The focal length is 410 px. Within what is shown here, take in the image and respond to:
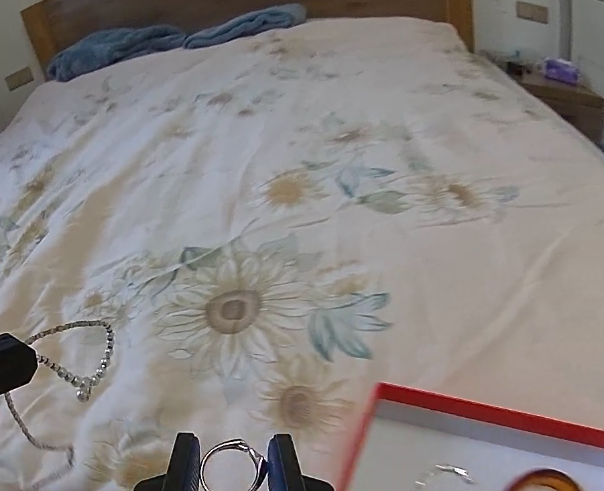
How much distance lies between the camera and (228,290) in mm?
363

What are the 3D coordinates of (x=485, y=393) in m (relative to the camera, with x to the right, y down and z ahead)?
(0.133, 0.095, 0.259)

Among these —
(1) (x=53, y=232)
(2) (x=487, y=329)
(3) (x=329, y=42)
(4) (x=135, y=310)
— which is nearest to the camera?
(2) (x=487, y=329)

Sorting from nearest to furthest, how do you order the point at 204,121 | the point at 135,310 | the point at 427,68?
the point at 135,310, the point at 204,121, the point at 427,68

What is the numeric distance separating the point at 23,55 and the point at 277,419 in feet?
6.959

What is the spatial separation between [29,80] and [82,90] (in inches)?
31.94

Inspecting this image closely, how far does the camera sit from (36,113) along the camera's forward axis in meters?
1.167

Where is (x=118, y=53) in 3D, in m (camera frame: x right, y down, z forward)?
(-0.581, -0.697, 1.221)

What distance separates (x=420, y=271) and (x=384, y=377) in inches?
4.62

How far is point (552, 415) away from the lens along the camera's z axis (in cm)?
23.8

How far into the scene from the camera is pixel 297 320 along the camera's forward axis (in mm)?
326

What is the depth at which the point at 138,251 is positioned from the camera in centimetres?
43.2

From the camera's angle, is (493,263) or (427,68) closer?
(493,263)

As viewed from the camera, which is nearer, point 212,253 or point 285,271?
point 285,271

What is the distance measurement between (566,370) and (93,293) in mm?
442

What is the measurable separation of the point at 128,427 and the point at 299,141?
1.557 feet

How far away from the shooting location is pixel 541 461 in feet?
0.703

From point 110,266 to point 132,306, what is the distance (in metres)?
0.084

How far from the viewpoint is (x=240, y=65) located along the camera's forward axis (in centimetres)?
104.5

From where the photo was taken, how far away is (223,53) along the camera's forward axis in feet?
3.731

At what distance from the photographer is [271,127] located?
676mm

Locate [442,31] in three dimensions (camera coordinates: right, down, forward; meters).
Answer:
(0.481, -0.724, 1.189)

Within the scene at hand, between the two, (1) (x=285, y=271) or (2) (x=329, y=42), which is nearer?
(1) (x=285, y=271)
